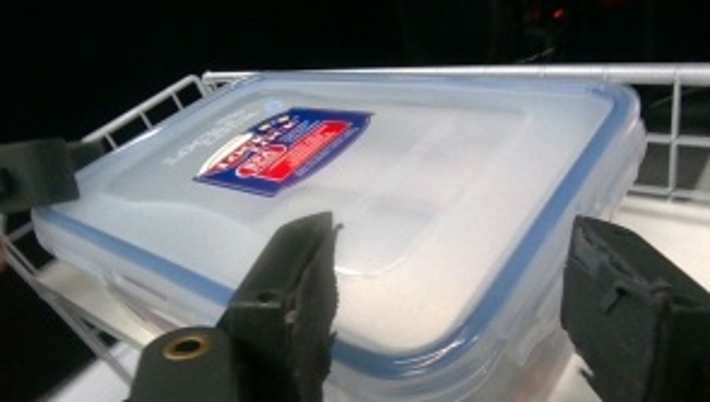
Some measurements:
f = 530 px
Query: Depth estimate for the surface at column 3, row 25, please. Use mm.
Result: Roughly 578 millimeters.
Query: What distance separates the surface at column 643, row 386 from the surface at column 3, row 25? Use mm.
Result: I get 678 millimeters.
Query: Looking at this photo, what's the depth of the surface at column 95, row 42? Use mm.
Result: The surface at column 95, row 42 sits about 645 millimeters away.
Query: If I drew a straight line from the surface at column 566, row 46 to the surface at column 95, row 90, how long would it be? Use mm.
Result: Around 1650 millimeters.
